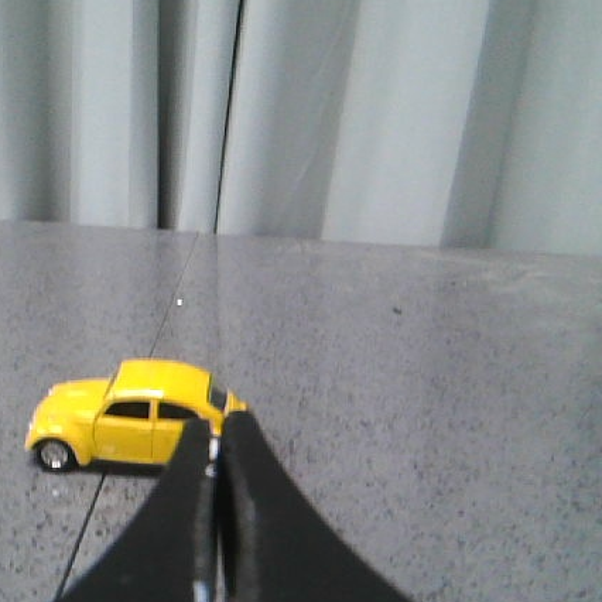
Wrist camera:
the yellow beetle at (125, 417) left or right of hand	Left
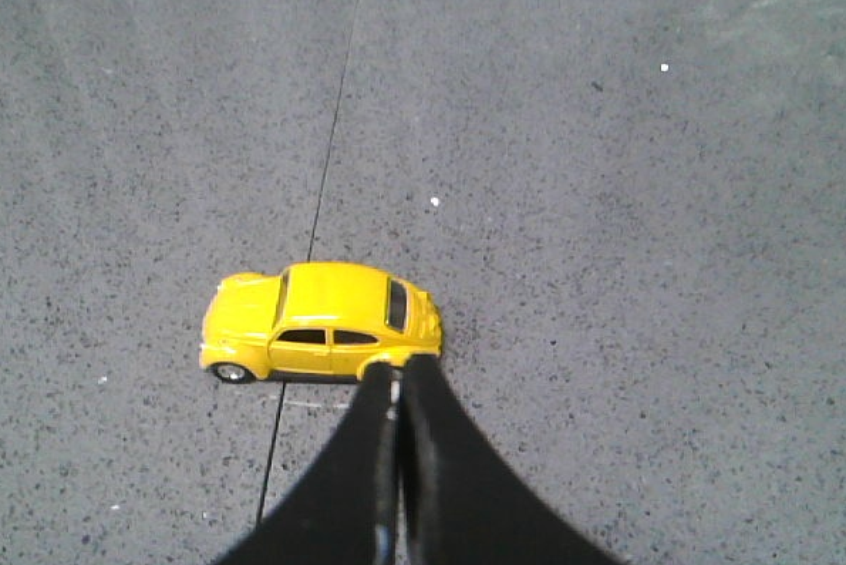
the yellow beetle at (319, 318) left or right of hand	Left
